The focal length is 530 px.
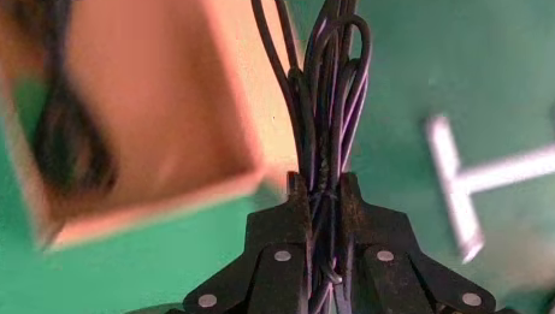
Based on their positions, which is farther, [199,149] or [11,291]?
[199,149]

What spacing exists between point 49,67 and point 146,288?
0.19m

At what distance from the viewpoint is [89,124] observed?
42.5 cm

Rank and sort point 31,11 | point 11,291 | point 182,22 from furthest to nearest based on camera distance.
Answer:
point 182,22, point 31,11, point 11,291

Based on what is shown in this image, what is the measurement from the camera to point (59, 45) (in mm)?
429

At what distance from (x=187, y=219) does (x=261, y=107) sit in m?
0.14

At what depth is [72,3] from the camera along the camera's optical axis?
44.6cm

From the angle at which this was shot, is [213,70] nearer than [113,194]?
No

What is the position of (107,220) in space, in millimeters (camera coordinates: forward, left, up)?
(413, 133, -50)

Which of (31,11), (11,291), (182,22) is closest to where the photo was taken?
(11,291)

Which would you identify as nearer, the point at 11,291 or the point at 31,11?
the point at 11,291

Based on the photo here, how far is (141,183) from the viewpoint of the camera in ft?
1.43

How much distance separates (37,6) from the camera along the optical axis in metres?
0.43

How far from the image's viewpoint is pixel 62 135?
1.349 feet

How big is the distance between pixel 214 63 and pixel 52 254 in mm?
223

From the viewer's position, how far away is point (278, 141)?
20.49 inches

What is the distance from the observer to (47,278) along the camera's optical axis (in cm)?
38.1

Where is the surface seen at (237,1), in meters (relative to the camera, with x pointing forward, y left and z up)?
(0.540, 0.040, 0.157)

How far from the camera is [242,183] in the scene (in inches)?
18.25

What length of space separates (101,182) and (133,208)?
32mm

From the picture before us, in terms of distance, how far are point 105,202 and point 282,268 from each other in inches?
13.20

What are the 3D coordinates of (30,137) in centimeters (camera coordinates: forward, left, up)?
(40.0, 18.6, 1.4)

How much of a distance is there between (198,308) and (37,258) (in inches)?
12.88
